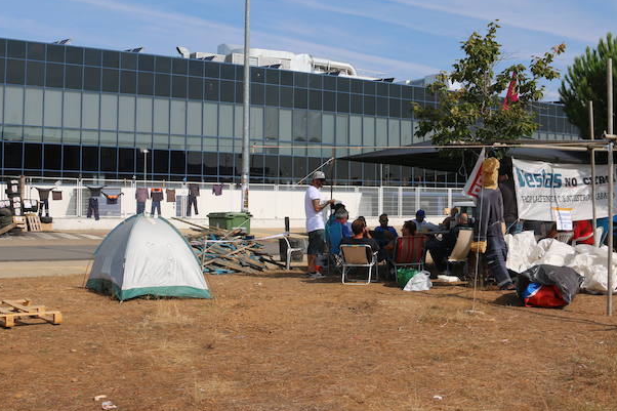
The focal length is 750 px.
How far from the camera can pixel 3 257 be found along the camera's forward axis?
60.0ft

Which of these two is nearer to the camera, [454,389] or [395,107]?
[454,389]

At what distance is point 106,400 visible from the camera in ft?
19.1

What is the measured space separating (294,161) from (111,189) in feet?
55.0

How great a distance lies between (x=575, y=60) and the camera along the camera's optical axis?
19280 mm

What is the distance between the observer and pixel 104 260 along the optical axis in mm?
11775

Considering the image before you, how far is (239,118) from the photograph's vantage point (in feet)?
151

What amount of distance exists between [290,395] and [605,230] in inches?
488

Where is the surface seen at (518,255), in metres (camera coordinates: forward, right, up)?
(12.13, 3.37, -0.81)

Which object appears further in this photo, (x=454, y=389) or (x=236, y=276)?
(x=236, y=276)

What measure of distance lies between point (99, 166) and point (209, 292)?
33.3m

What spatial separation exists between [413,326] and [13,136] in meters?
36.0

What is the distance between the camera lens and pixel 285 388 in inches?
243

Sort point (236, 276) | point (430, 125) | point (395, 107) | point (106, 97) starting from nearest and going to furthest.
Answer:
point (236, 276)
point (430, 125)
point (106, 97)
point (395, 107)

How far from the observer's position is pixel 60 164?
41546 mm

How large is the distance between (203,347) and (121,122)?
3687cm

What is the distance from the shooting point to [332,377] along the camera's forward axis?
654cm

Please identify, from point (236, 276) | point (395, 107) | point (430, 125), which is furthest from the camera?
point (395, 107)

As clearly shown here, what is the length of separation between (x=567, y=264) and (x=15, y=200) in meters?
24.3

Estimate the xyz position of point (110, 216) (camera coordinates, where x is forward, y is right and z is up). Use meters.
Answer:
(32.41, -8.58, -0.49)

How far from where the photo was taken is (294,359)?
23.8 feet

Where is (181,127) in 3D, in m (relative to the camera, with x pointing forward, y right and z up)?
(44.46, -7.53, 4.63)

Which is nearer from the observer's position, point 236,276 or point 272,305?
point 272,305
